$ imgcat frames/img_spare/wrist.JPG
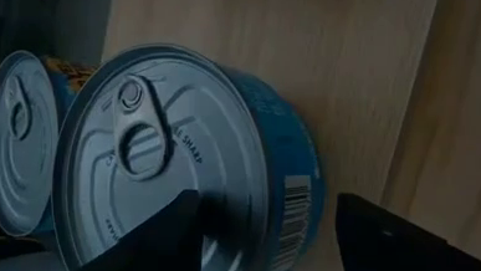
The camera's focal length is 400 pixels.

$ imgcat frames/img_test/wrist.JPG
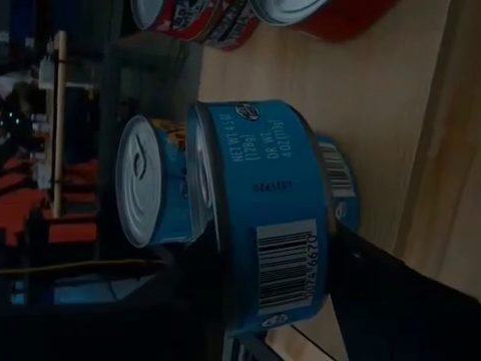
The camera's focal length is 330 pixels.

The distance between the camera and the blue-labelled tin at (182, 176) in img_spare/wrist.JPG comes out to 4.7 inches.
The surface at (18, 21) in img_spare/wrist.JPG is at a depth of 110.6 inches.
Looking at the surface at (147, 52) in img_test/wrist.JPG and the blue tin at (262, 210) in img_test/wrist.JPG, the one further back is the surface at (147, 52) in img_test/wrist.JPG.
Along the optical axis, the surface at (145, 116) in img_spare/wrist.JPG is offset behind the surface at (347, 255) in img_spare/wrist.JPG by 1.1 inches.
